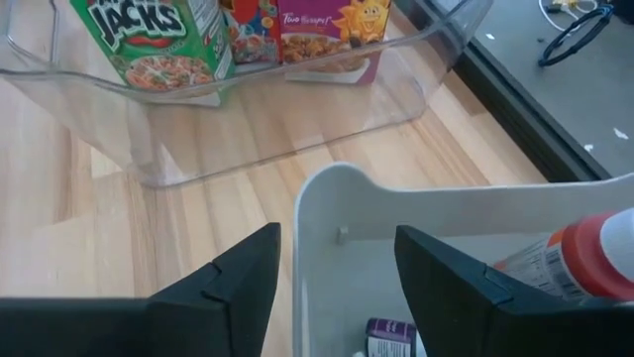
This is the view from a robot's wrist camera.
The TCP must translate sideways to align with the red-capped bottle, by 83 mm to the right.
To line up with the cap at (617, 229), the gripper must shift right.
To be aimed dead at the red-capped bottle, I should move in my camera view down.
